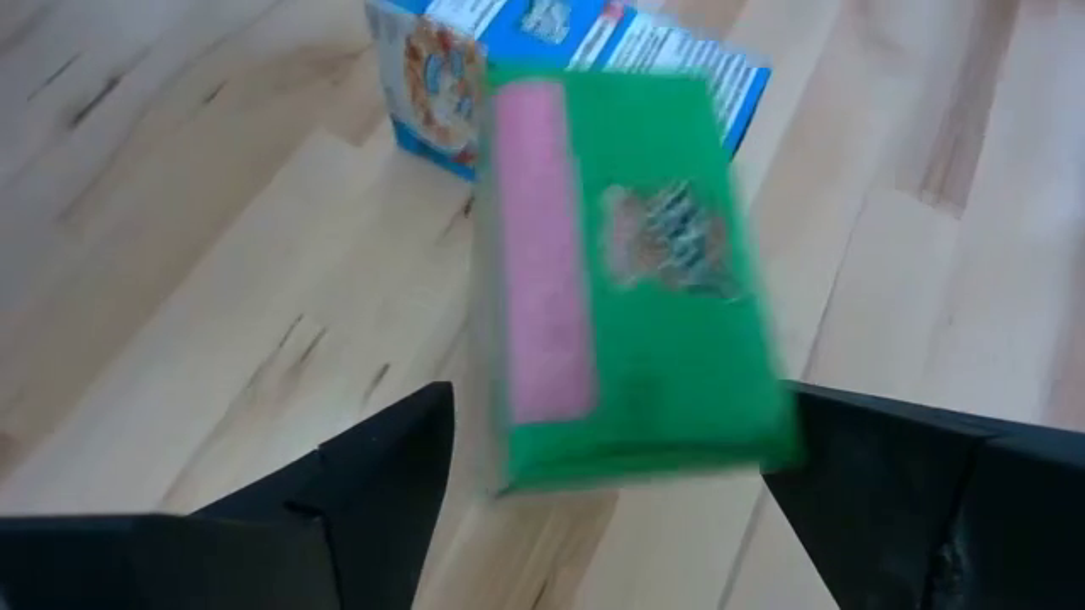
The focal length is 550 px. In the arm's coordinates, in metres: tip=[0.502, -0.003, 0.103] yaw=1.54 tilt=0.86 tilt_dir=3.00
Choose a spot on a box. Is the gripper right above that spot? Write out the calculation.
Box: pixel (438, 36)
Going straight down, the gripper lands at: (598, 405)
Offset right in the picture ≈ -0.043 m
Offset up in the picture ≈ 0.115 m
Picture right, in the arm's axes = (cos(yaw), sin(yaw)) = (cos(1.54), sin(1.54)) = (0.031, 1.000)
Picture up, in the arm's axes = (-sin(yaw), cos(yaw)) = (-1.000, 0.031)
Move = offset right × picture right + offset up × picture up = -0.043 × (0.031, 1.000) + 0.115 × (-1.000, 0.031) = (-0.116, -0.039) m
New position = tip + move = (0.502, -0.003) + (-0.116, -0.039) = (0.386, -0.042) m
Length of the move = √((-0.116)² + (-0.039)²) = 0.122 m
Lined up (within 0.02 m)? 0.122 ≥ 0.02, so no
